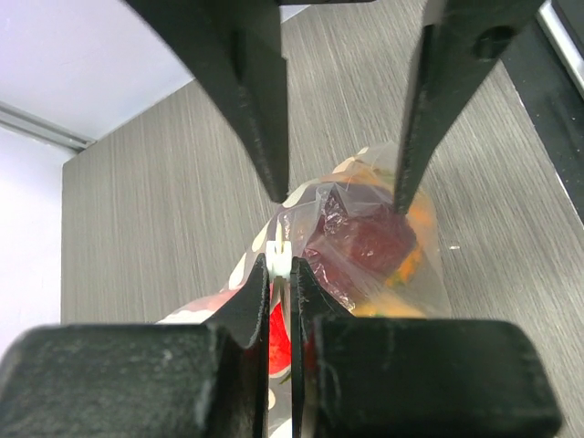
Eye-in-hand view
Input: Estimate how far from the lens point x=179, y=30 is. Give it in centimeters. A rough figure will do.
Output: 9 centimetres.
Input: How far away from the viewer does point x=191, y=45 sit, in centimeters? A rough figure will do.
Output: 9 centimetres.
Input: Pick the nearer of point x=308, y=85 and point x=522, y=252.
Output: Point x=522, y=252.
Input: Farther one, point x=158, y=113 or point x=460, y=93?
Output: Point x=158, y=113.
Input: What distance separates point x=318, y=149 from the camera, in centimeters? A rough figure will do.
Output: 41 centimetres.
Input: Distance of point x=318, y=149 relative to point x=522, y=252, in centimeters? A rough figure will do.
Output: 23 centimetres.
